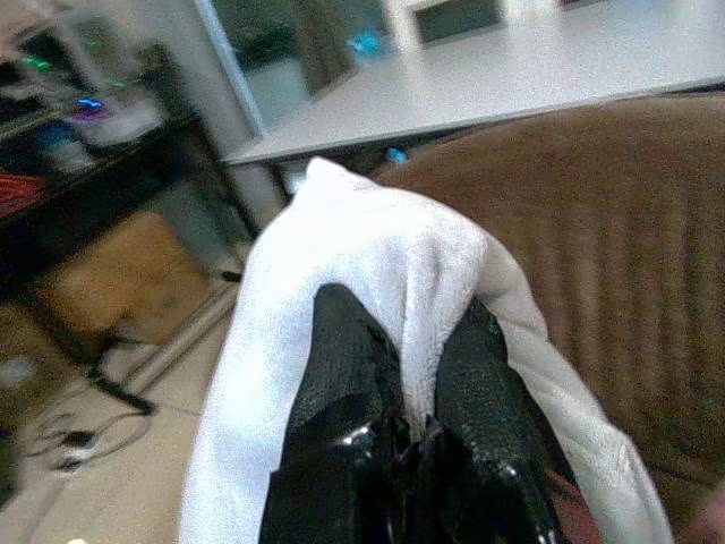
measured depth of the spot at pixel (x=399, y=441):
6.2 centimeters.
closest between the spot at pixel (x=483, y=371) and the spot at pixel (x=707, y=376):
The spot at pixel (x=483, y=371).
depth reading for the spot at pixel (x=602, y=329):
48.2 centimeters.
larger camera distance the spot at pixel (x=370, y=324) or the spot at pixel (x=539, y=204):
The spot at pixel (x=539, y=204).
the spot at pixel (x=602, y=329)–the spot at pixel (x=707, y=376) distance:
9.6 centimeters.
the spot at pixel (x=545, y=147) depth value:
51.6 centimeters.
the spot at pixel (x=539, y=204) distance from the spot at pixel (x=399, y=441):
49.0 centimeters.
